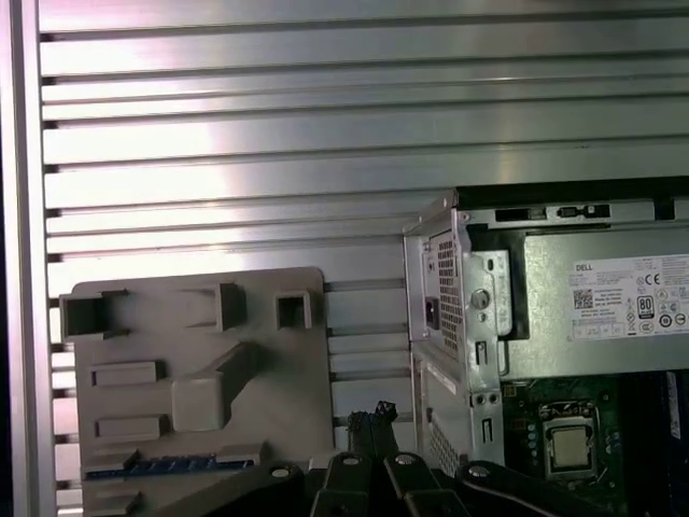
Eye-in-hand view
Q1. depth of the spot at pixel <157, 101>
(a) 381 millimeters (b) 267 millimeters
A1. a

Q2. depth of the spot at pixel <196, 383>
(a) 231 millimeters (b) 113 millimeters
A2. a

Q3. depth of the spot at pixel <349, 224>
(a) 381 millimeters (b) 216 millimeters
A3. a

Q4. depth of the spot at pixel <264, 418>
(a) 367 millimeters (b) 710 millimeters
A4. a

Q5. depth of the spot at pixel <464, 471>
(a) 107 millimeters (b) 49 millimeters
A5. a

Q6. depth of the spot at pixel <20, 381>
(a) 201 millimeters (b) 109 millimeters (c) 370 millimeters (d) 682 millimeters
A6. c

